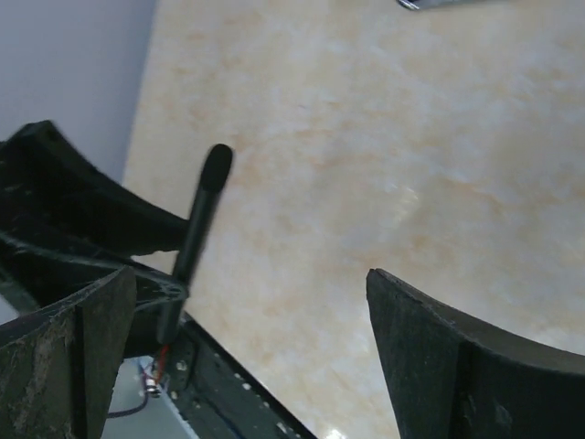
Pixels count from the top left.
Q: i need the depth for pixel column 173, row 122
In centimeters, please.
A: 60.6 cm
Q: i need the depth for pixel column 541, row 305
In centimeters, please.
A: 26.1 cm
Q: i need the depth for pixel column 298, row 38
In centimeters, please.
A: 42.9 cm
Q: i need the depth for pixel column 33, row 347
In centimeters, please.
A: 7.7 cm
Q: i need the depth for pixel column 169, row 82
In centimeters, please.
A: 62.4 cm
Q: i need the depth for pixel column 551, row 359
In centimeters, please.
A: 7.3 cm
